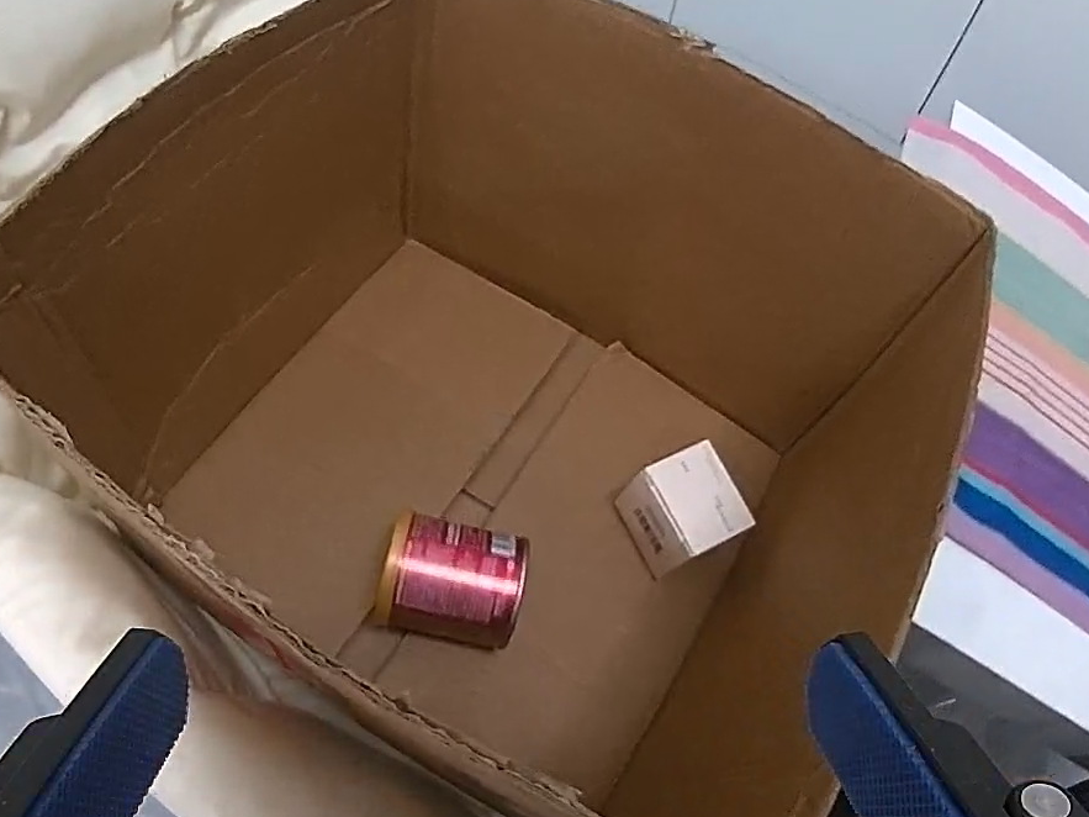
Prompt: The red metallic can at 458,581 narrower than 3 centimeters? Answer yes or no.
Response: No.

Prompt: which way would the open cardboard box at 205,183 have to go, left or right, to be in the middle of the frame horizontally?
Response: Right.

Prompt: In the frame, is the small white carton at 686,510 to the right or to the left of the open cardboard box at 205,183?
Response: Right.

